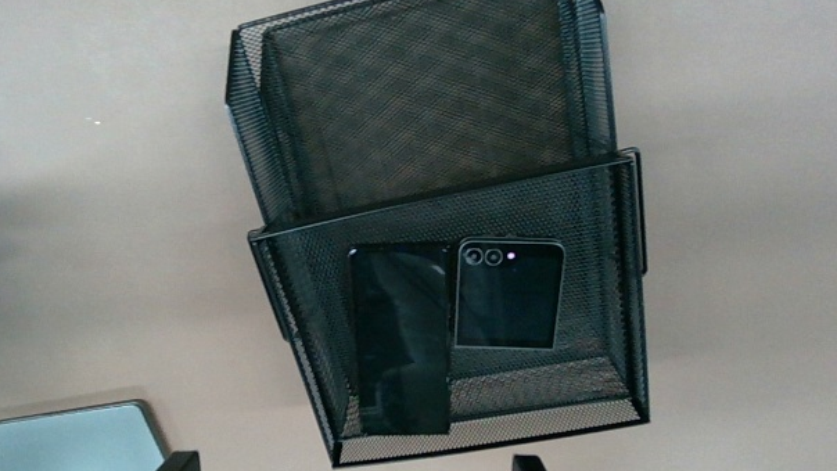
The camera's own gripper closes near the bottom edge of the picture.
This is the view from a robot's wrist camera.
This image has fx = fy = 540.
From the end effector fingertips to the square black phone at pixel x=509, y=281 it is 229 mm.
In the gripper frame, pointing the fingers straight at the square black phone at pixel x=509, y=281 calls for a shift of 90 mm right and 30 mm up.
